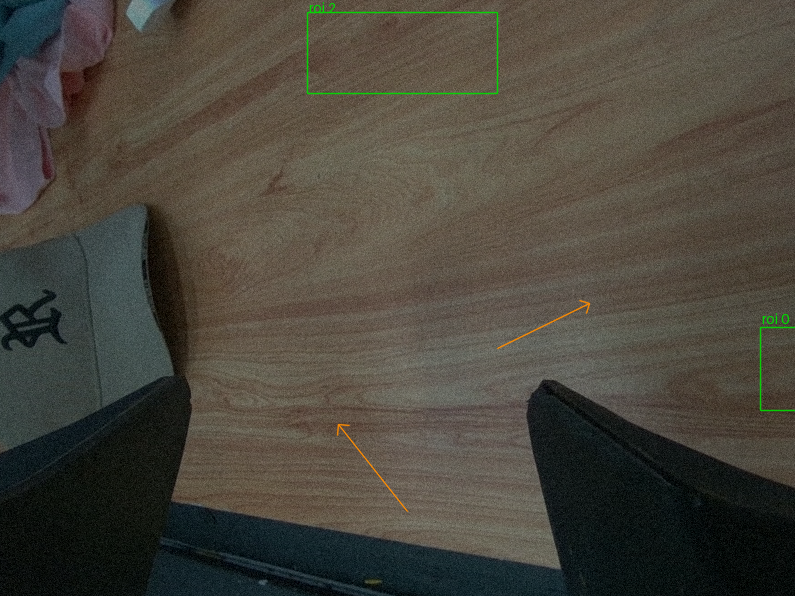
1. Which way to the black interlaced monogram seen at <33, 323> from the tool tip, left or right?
Left.
